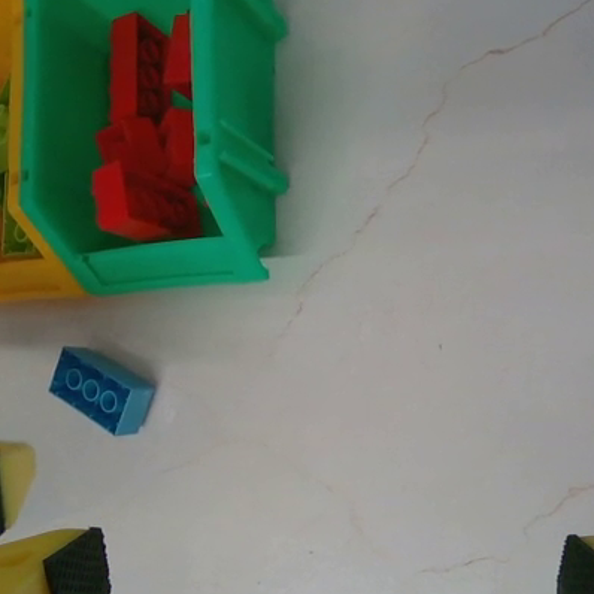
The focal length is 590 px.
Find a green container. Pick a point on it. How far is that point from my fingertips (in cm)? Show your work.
Where the fingertips would meet: at (333, 560), depth ~ 9.4 cm
Green container: at (236, 26), depth ~ 28.8 cm
Ahead = object depth - fingertip depth = 28.8 - 9.4 = 19.4 cm
Right of the fingertips ~ -4.5 cm
Down from the fingertips ~ -19.4 cm
Total distance = sqrt(ahead**2 + right**2 + down**2) = sqrt(19.4**2 + (-4.5)**2 + (-19.4)**2) = 27.8 cm
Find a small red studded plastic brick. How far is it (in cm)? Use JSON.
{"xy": [138, 44], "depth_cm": 33.7}
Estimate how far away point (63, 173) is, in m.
0.319
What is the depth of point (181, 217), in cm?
33.2
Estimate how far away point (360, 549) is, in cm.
30.1
